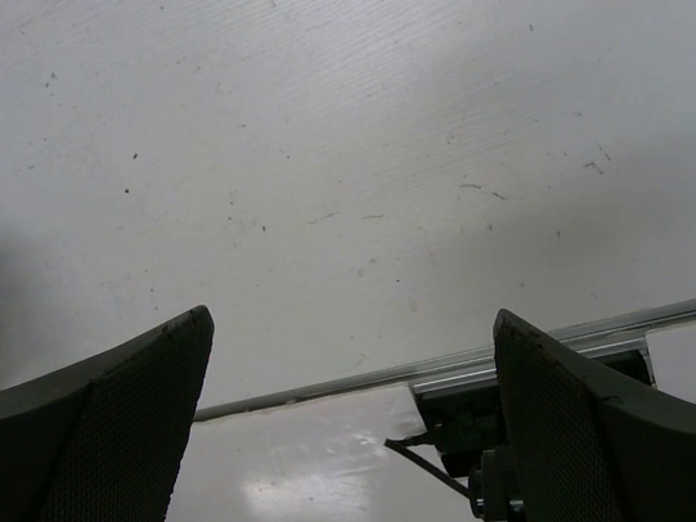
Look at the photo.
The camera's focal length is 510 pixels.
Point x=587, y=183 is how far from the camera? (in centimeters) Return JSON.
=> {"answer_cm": 35.5}
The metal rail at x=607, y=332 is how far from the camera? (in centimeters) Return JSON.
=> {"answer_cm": 40.1}
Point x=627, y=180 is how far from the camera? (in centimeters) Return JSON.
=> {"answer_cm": 34.8}
